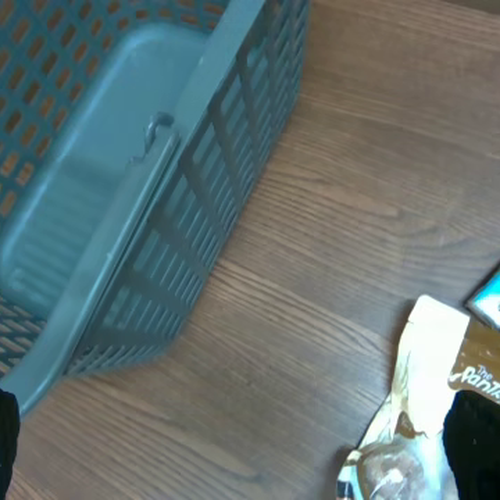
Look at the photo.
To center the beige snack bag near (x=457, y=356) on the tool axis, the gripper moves 7 inches right and 6 inches down.
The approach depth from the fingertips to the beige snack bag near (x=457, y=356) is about 8 inches.
